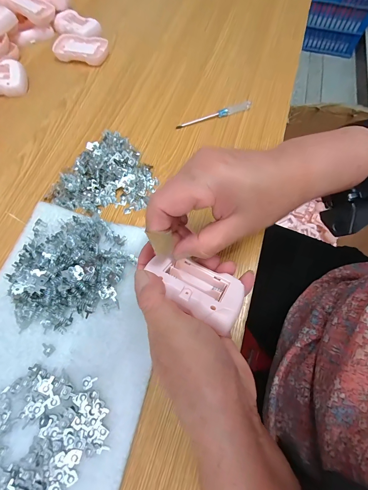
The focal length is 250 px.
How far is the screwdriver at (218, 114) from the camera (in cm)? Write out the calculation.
Edges: (175, 128), (251, 104)
Real size across the view ≈ 12.0 cm
Apparent size = √((251 − 175)² + (128 − 104)²) = 80 px
Depth = focal length × real size ÷ apparent size = 250 × 12.0 ÷ 80 = 37.5 cm
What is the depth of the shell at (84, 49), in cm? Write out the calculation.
Edges: (52, 47), (108, 52)
Real size across the view ≈ 9.8 cm
Apparent size = √((108 − 52)² + (52 − 47)²) = 56 px
Depth = focal length × real size ÷ apparent size = 250 × 9.8 ÷ 56 = 43.8 cm
